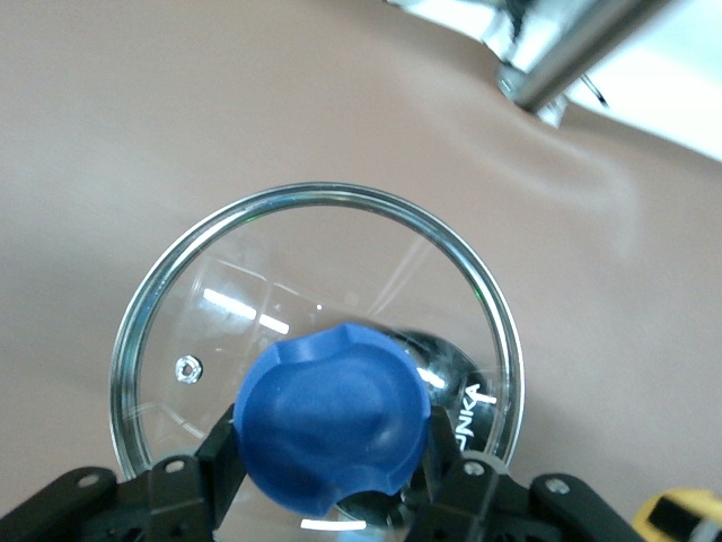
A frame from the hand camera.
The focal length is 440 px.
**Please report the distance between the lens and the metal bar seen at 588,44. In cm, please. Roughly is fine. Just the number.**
37

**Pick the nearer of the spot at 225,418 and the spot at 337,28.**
spot at 225,418

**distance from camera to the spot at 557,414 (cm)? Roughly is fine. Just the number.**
47

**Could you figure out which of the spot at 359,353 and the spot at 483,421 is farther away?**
spot at 483,421

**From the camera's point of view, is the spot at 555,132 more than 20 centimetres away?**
yes

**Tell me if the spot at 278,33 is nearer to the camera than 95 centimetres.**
yes

